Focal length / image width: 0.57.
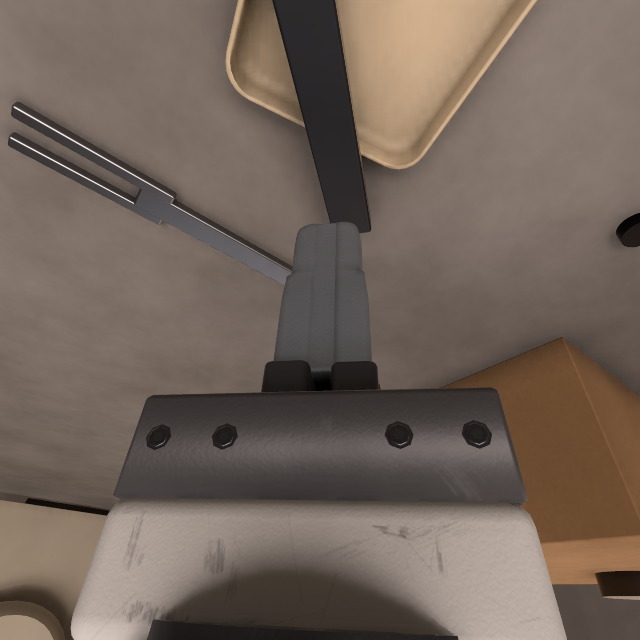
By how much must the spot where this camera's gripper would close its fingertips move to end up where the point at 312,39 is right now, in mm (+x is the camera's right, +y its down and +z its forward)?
(-7, -108, 52)

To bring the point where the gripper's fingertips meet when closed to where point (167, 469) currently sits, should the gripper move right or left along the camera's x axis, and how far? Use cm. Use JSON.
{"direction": "left", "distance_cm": 3.0}

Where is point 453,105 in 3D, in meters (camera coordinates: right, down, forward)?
(0.078, -0.125, 0.219)

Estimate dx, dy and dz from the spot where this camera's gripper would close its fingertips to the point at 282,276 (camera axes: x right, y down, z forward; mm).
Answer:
(-39, -15, 231)

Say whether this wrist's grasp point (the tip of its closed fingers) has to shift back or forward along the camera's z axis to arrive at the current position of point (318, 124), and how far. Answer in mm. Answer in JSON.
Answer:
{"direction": "forward", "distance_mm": 83}

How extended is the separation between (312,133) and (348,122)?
21 millimetres

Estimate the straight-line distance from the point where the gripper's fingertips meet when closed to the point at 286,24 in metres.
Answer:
0.123

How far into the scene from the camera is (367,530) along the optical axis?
56 millimetres

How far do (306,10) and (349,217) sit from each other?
11.6 cm

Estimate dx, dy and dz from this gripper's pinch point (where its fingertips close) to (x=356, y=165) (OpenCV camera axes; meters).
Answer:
(0.019, -0.068, 0.102)

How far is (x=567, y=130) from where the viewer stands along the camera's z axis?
0.814ft

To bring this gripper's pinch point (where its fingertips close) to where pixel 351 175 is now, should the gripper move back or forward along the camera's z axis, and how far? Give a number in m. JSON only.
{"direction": "forward", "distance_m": 0.107}

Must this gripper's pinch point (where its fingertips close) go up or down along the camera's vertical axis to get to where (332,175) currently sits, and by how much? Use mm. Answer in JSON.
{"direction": "up", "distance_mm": 64}

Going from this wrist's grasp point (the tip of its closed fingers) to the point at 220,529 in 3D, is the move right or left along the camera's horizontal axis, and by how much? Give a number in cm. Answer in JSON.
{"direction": "left", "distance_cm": 1.9}

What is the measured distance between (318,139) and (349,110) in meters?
0.024

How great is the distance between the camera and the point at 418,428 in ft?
0.215

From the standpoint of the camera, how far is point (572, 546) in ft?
1.192

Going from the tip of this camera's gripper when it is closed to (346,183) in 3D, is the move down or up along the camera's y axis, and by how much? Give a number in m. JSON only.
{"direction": "up", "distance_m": 0.061}

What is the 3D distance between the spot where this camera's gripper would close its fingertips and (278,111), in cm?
14.0

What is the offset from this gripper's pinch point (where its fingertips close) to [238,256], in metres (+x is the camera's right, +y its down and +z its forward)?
(-0.077, -0.031, 0.212)
